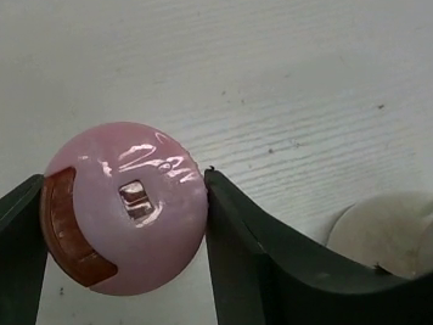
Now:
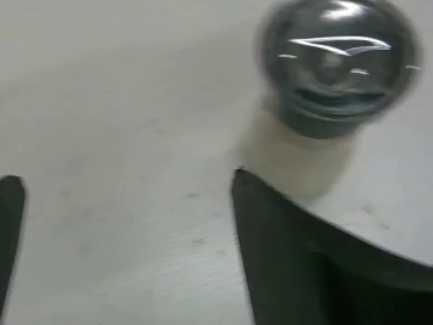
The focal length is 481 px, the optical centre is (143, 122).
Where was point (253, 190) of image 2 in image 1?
on the gripper
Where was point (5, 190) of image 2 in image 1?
on the gripper
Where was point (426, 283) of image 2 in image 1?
on the gripper
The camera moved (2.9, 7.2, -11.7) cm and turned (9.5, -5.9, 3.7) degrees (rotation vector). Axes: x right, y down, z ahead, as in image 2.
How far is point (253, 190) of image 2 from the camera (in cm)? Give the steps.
Same point in image 1: it moves with the camera, so can't triangulate
Depth ≈ 12.3 cm
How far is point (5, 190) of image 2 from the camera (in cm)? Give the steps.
Same point in image 1: it moves with the camera, so can't triangulate
Depth ≈ 12.9 cm
